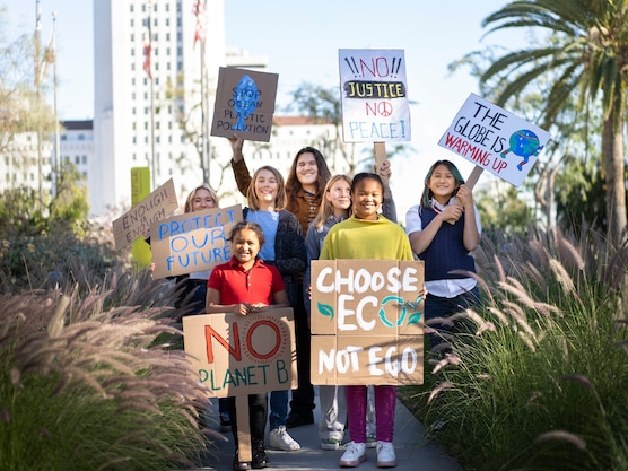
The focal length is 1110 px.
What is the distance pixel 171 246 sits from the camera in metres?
8.51

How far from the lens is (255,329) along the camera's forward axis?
7.06 m

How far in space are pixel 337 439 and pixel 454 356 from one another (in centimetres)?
130

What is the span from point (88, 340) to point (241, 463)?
67.6 inches

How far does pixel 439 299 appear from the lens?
772 centimetres

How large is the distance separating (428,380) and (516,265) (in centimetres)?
107

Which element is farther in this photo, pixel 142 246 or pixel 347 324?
pixel 142 246

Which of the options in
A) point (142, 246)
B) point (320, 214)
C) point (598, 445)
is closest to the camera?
point (598, 445)

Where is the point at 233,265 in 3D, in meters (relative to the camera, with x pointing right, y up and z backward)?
(-0.53, -0.20, -7.26)

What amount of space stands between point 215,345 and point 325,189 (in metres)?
1.54

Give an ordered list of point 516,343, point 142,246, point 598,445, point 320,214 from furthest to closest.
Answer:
point 142,246 → point 320,214 → point 516,343 → point 598,445

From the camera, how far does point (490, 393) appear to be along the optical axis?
627 cm

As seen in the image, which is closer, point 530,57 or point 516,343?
point 516,343

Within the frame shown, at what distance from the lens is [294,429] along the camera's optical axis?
27.9ft

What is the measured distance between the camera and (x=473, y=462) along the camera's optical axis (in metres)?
6.45

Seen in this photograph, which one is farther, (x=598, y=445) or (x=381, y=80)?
(x=381, y=80)

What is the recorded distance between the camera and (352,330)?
693 centimetres

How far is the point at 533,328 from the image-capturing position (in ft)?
22.1

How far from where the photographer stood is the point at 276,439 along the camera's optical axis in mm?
7707

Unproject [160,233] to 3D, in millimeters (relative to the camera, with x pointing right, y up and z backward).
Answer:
(-1185, 18, -8624)

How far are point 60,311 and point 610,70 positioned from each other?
19.2 m

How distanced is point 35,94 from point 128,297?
1618 inches

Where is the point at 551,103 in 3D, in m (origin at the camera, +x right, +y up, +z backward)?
(5.28, 2.93, -24.61)
